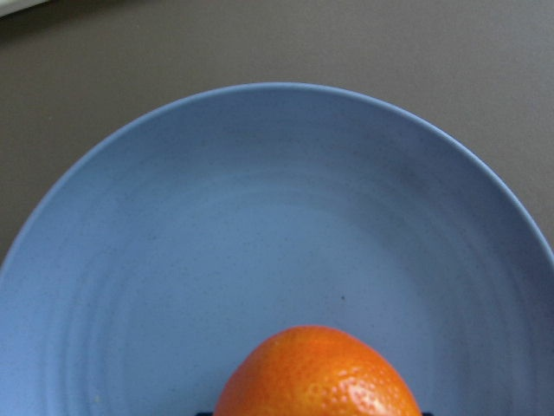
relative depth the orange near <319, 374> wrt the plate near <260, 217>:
-2.8 in
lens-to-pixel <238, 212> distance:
7.2 in
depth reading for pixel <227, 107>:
6.5 in
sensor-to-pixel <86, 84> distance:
7.8 in
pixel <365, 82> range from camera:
7.7 in
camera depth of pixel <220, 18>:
8.0 in
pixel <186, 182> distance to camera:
7.0 in
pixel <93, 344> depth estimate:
6.7 in
